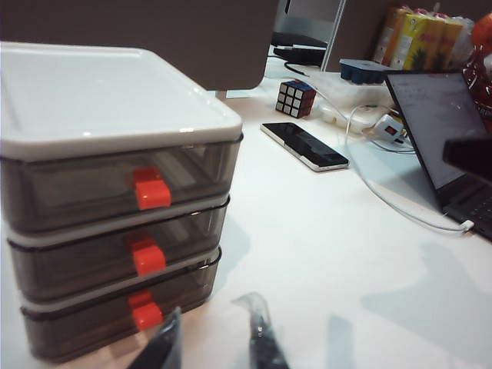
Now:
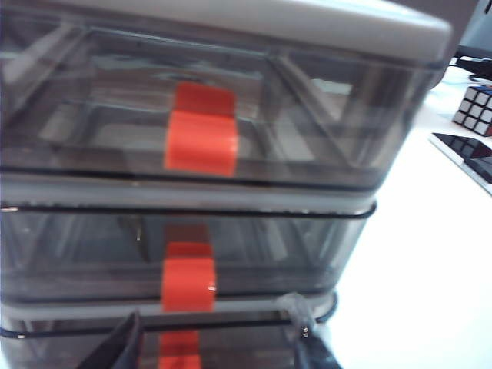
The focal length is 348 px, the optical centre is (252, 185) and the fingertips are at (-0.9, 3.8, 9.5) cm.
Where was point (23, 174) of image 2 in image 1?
[53, 230]
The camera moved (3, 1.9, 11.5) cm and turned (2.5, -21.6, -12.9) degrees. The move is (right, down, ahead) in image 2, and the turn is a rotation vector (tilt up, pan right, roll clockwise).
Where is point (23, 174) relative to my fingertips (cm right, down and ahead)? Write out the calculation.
Same point in image 1: (53, 230)
Lens distortion: small
Corrected for the turn = (53, 230) rotated by (-2.5, 21.6, 12.9) degrees = (195, 212)
Shift in x = 195 - 23 = 172 px
Pixels from centre = 195 - 252 = -57 px
Depth = (focal length * move right - pixels from centre * move ahead) / shift = (348 * 3 - (-57) * 11.5) / 172 = (1044 - (-655.5)) / 172 = 1699.5 / 172 = 9.9 cm
Right of the camera = (x - centre x) * depth / focal length = (23 - 252) * 9.9 / 348 = -6.5 cm
Down from the camera = (y - centre y) * depth / focal length = (174 - 185) * 9.9 / 348 = -0.3 cm
From the fingertips = (right, down, depth) - fingertips = (-6.5, -0.3, 9.9) - (-0.9, 3.8, 9.5) = (-5.6, -4.1, 0.4) cm
Is that point where the fingertips would close? no
